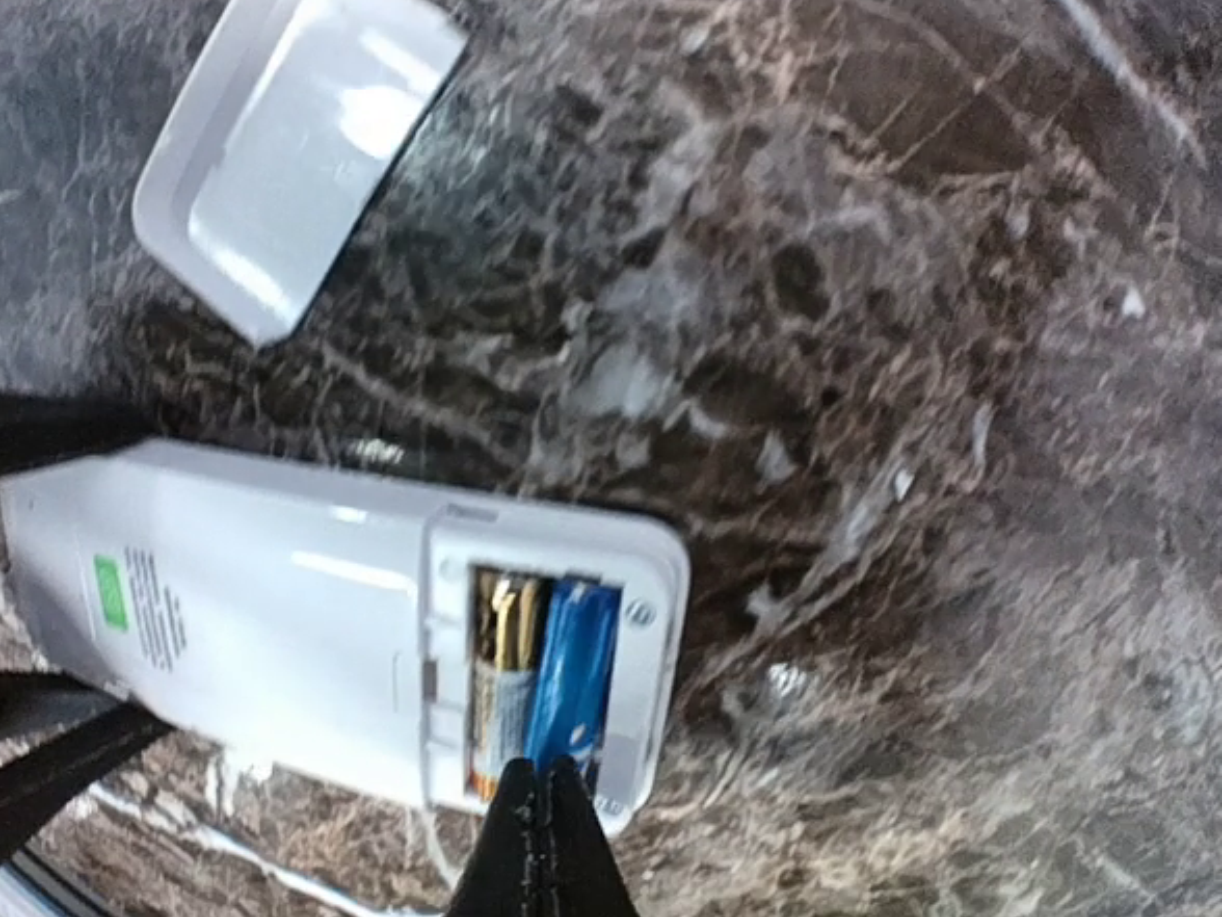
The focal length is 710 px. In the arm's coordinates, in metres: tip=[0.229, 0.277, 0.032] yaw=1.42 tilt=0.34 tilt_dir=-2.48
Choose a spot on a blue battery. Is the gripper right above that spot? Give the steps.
Blue battery: pixel (568, 714)
Where the gripper would land: (572, 704)
Gap right in the image ≈ 0.003 m
Gap up in the image ≈ 0.009 m
Image right, in the arm's axes = (cos(yaw), sin(yaw)) = (cos(1.42), sin(1.42)) = (0.150, 0.989)
Image up, in the arm's axes = (-sin(yaw), cos(yaw)) = (-0.989, 0.150)
Move = gap right × image right + gap up × image up = 0.003 × (0.150, 0.989) + 0.009 × (-0.989, 0.150) = (-0.008, 0.004) m
Goal = tip + move = (0.229, 0.277) + (-0.008, 0.004) = (0.221, 0.281) m
Distance to move = √((-0.008)² + 0.004²) = 0.009 m
Lined up (within 0.02 m)? 0.009 < 0.02, so yes
